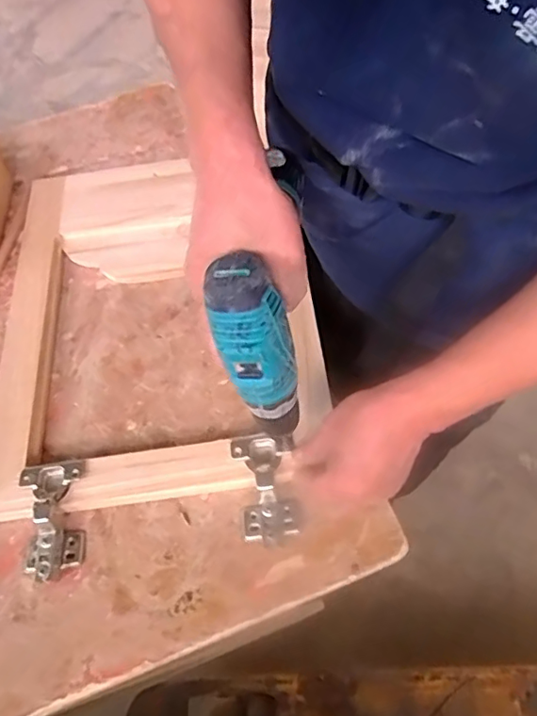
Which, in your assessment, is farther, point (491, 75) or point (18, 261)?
point (18, 261)

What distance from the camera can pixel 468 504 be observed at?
50.14 inches

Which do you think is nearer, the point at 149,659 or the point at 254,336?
the point at 254,336

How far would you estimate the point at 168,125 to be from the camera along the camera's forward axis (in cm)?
82.7

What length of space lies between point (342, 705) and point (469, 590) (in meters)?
0.398

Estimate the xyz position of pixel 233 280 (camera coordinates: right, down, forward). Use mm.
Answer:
(-22, -47, 325)

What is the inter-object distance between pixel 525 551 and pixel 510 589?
0.306 feet

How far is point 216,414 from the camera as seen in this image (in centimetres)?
57.3

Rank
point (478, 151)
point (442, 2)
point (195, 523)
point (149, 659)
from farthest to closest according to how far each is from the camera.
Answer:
point (195, 523) > point (149, 659) > point (478, 151) > point (442, 2)

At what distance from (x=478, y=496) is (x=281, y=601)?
3.145 feet

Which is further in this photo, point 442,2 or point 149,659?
point 149,659

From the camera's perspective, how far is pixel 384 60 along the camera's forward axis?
0.288 meters

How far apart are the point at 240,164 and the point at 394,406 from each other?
0.219 metres

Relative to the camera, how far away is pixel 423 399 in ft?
1.381

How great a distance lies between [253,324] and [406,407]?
0.532 ft

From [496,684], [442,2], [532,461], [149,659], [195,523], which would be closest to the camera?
[442,2]

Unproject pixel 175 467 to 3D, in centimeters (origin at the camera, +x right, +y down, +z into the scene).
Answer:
(-9.0, 10.7, 51.9)

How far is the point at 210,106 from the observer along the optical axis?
0.347 m

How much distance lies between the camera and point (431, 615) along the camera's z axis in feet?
3.832

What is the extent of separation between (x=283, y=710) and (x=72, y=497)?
706 mm

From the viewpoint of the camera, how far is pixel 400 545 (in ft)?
1.562

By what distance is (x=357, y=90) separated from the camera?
31.5cm

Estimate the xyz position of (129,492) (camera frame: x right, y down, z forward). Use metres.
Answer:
(-0.135, 0.130, 0.516)
